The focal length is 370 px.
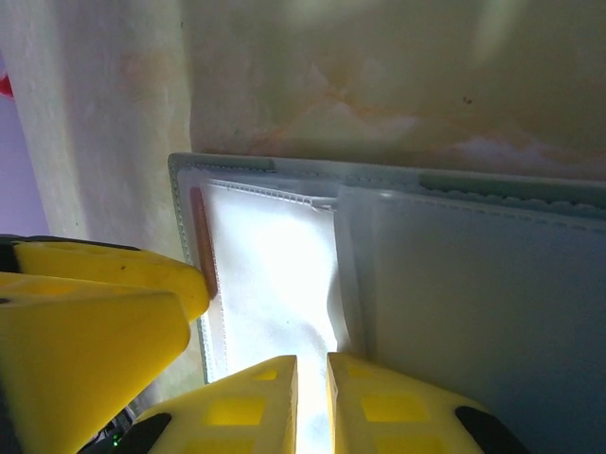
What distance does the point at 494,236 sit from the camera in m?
0.061

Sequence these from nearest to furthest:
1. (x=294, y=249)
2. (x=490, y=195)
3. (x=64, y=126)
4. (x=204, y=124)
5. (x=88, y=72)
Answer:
(x=490, y=195) → (x=294, y=249) → (x=204, y=124) → (x=88, y=72) → (x=64, y=126)

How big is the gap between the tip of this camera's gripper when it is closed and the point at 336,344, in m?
0.009

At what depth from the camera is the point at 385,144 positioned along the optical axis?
0.075 meters

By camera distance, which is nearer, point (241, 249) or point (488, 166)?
point (488, 166)

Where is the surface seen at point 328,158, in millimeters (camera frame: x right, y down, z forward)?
(5, -16, 88)

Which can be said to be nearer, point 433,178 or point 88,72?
point 433,178

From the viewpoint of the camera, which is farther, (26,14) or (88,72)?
(26,14)

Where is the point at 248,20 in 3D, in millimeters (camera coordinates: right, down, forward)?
(-15, -55, 97)

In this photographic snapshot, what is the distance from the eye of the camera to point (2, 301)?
70mm

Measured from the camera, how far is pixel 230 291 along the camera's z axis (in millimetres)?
130

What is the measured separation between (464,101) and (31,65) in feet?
1.232

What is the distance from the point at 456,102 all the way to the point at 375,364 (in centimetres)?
6.1

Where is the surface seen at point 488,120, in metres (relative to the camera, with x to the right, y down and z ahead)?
(0.030, -0.018, 0.060)

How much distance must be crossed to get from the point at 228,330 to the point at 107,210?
0.151 m

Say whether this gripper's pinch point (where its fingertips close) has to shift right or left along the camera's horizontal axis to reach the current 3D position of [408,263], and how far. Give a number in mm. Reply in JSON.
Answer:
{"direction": "right", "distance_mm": 19}

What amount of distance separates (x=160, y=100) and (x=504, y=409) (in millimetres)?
149

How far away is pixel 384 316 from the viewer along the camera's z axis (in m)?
0.082

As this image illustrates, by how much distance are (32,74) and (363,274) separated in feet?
1.204

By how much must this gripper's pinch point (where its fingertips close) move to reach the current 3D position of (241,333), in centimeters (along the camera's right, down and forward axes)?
(-2.5, 0.1, 3.9)

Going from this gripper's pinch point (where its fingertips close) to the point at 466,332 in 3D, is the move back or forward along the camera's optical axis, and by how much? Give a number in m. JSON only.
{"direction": "back", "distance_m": 0.024}

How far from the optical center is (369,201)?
7.8cm

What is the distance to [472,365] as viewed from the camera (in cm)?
6.9

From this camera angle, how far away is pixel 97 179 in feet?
0.790

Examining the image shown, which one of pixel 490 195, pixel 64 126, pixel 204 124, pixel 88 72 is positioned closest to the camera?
pixel 490 195

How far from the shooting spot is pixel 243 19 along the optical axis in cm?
9.8

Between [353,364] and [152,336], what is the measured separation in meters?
0.047
